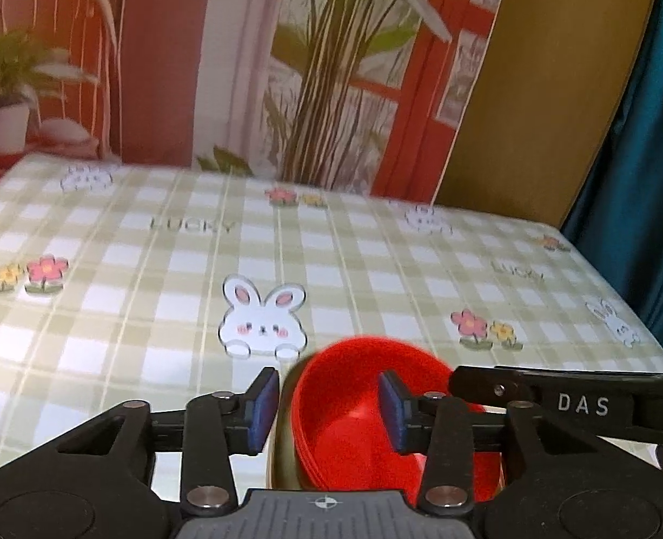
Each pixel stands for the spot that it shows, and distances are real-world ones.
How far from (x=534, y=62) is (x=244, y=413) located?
64.4cm

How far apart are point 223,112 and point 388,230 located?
0.293 m

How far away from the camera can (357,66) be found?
517 mm

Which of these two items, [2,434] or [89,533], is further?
[2,434]

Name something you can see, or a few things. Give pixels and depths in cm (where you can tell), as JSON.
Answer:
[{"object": "gold plate", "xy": [283, 462]}, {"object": "red bowl", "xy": [356, 441]}, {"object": "green checked tablecloth", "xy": [129, 262], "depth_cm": 36.2}]

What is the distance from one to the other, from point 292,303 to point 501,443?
1.018 feet

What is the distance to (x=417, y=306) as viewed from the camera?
1.419 feet

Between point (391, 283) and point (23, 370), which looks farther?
point (391, 283)

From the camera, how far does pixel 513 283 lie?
51.6 centimetres

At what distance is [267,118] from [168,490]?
19.92 inches

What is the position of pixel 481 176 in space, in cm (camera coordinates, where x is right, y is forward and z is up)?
(26.3, 65.8, 16.4)

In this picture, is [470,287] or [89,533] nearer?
[89,533]

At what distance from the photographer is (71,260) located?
339 mm

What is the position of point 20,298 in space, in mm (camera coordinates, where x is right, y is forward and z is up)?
(-279, 280, -25)

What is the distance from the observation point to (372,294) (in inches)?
16.76

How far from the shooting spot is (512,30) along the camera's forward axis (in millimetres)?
469

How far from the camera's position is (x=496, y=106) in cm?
56.9

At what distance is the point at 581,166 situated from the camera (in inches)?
25.35
